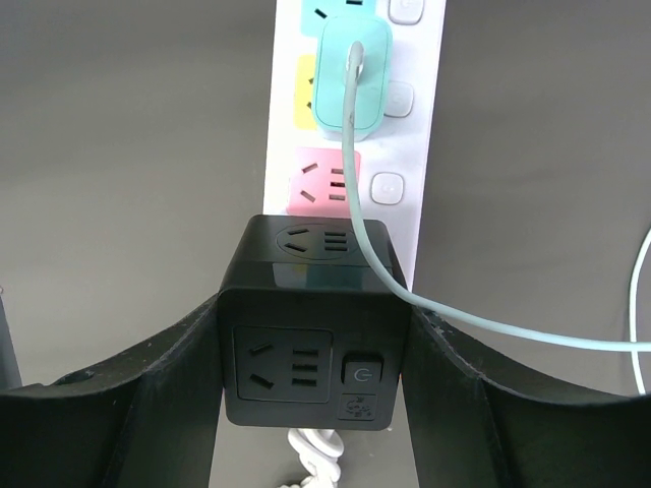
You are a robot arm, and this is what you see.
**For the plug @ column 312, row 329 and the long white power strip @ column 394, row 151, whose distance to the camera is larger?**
The long white power strip

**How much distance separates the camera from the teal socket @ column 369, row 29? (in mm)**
142 mm

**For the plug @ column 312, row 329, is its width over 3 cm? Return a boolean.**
True

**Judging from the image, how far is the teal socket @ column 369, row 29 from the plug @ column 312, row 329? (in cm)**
10.7 cm

